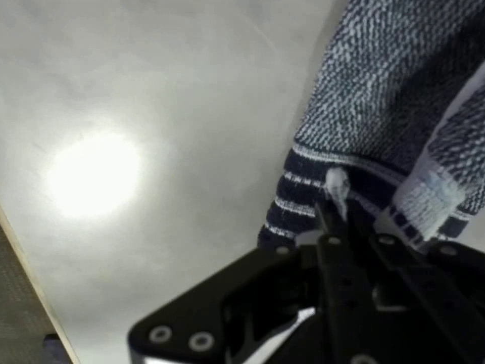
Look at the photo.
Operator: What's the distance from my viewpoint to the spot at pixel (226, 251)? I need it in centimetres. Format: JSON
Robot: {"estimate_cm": 29.4}
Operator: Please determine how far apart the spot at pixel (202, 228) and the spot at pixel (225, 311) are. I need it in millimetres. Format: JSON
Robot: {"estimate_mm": 190}
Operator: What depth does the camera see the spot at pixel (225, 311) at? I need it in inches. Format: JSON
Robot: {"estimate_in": 3.7}
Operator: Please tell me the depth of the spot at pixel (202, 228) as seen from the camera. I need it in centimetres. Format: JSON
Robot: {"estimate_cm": 28.3}
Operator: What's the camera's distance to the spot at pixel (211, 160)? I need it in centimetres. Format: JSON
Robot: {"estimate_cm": 25.0}
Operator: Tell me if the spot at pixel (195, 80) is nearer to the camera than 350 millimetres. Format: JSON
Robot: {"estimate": true}
